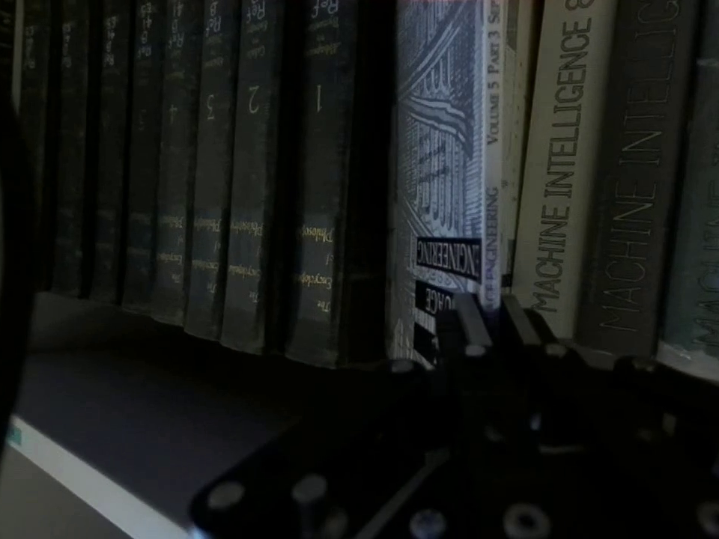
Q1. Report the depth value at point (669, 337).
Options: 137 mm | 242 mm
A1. 242 mm

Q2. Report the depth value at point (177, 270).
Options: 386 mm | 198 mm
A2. 386 mm

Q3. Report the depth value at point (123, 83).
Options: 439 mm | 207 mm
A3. 439 mm

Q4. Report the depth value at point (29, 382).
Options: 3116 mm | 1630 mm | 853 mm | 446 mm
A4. 446 mm

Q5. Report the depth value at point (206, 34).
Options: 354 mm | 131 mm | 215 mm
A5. 354 mm

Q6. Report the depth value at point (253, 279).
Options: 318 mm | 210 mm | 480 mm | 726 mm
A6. 318 mm

